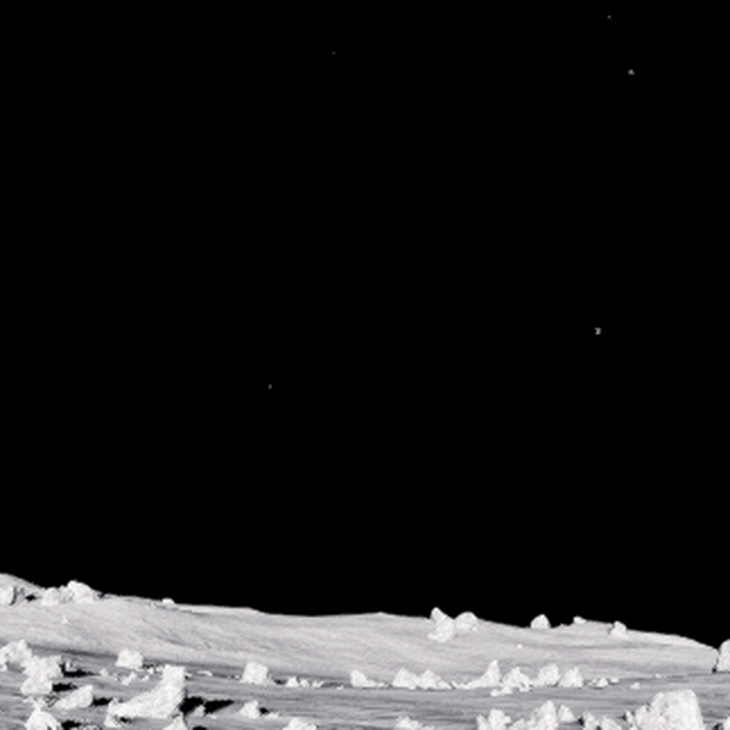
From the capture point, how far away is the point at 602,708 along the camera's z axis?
76.0ft

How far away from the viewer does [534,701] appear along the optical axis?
82.5ft

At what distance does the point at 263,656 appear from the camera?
229 ft

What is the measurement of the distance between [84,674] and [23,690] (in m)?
8.15

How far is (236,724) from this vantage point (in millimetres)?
18195

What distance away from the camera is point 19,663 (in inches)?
1227

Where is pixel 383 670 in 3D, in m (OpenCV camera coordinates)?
(1.92, 32.42, 70.83)

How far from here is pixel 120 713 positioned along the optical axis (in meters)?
18.1

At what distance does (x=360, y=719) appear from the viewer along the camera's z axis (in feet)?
65.2

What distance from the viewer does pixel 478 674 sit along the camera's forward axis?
2871 inches

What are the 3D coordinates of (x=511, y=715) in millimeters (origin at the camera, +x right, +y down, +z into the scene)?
(4652, 11250, 21281)

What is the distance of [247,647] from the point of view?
7406 centimetres

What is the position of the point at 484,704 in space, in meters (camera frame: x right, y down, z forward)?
(4.35, 12.48, 24.43)
